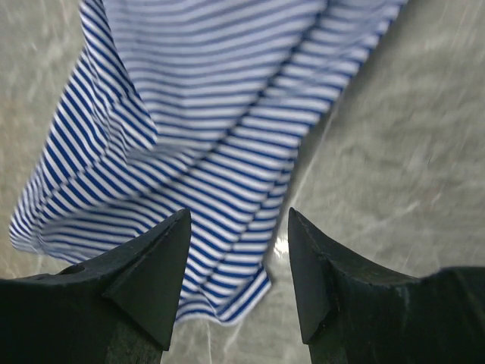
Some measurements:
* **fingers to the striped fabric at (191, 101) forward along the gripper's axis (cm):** 13.9
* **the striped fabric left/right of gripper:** left
